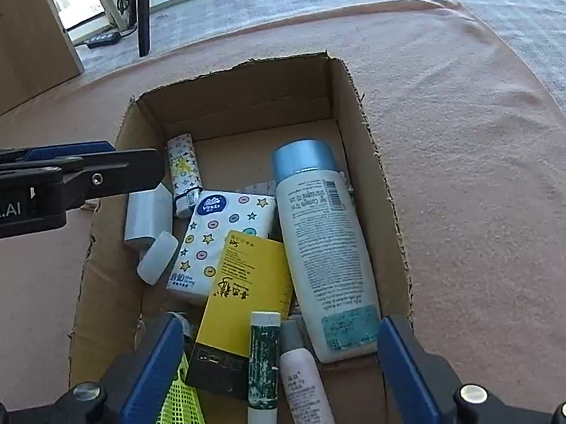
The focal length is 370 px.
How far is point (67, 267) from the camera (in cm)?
27.8
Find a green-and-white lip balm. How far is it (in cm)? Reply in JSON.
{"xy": [264, 377], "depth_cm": 17.9}
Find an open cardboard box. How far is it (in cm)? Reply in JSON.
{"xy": [241, 97], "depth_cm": 28.2}
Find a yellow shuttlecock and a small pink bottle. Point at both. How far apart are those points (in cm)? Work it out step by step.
Yellow shuttlecock: pixel (181, 412), depth ≈ 15.9 cm
Small pink bottle: pixel (306, 401), depth ≈ 17.1 cm
Difference across the image ≈ 6.2 cm
Depth difference = 17.1 - 15.9 = 1.2 cm
Total distance = √(difference across the image² + depth difference²) = √(6.2² + 1.2²) = 6.3 cm
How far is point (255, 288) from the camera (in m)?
0.205
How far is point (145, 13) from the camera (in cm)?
41.3
